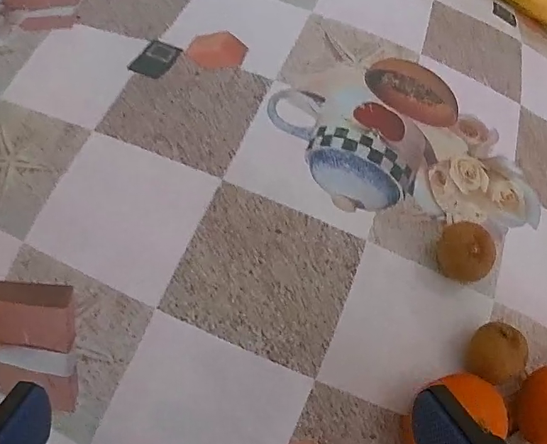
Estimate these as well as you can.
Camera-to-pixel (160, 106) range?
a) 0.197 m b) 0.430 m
a
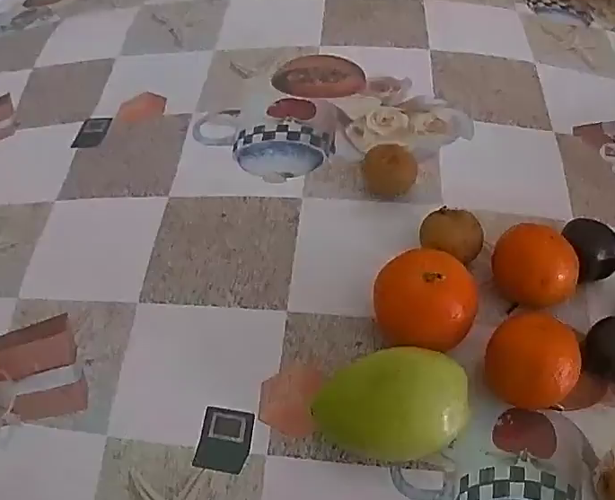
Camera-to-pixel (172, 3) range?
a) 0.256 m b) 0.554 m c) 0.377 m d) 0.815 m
c
